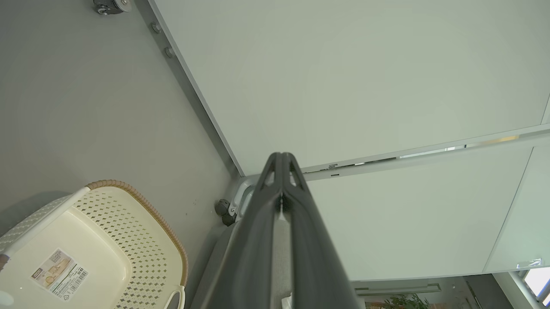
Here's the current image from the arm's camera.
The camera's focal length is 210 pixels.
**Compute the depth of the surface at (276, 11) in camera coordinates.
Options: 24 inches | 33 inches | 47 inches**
24 inches

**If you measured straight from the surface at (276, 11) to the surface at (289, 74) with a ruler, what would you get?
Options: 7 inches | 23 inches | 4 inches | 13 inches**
7 inches

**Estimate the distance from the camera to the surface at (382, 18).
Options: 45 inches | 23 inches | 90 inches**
23 inches

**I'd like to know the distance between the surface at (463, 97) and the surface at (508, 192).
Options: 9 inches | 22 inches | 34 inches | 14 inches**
22 inches

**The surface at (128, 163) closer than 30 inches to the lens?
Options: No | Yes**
Yes

